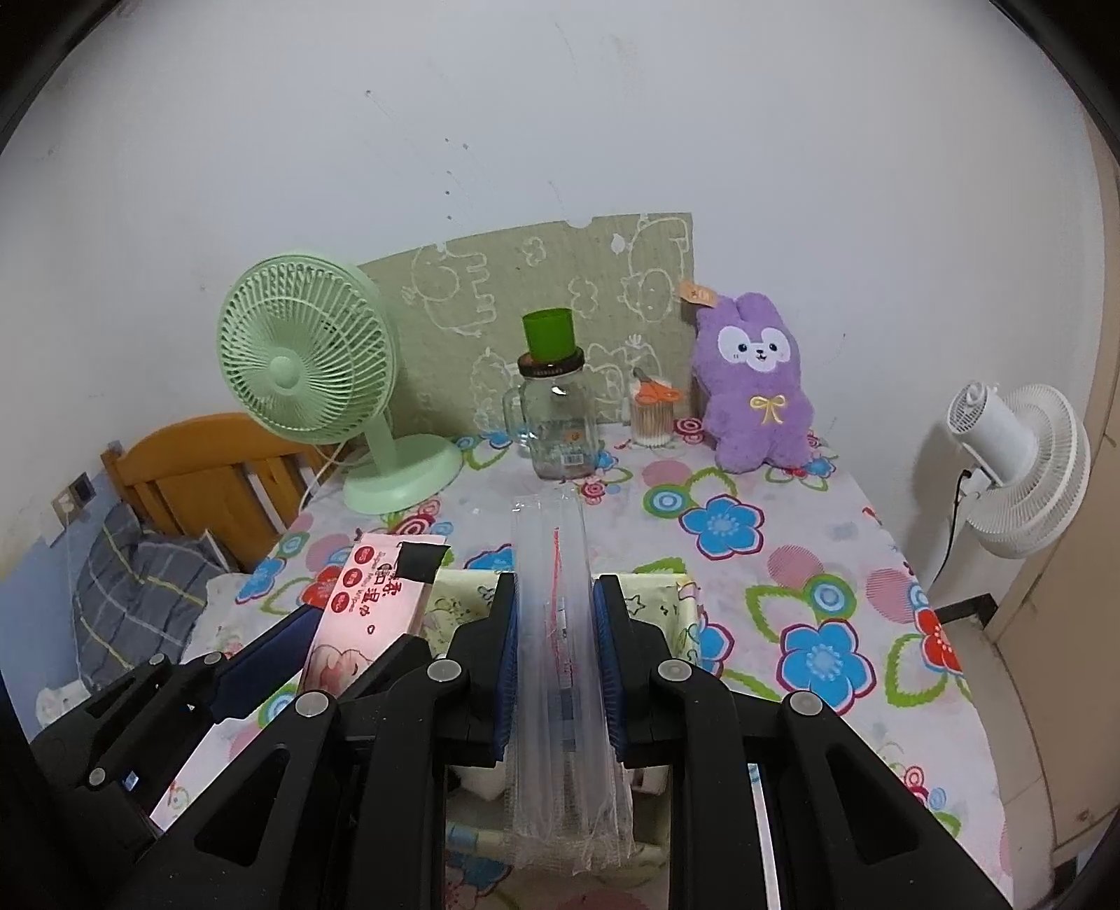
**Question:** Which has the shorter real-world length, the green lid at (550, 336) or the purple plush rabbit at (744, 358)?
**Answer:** The green lid.

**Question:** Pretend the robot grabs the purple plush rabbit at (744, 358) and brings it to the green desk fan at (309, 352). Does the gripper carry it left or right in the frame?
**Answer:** Left.

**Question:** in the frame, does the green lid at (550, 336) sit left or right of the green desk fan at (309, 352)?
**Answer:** Right.

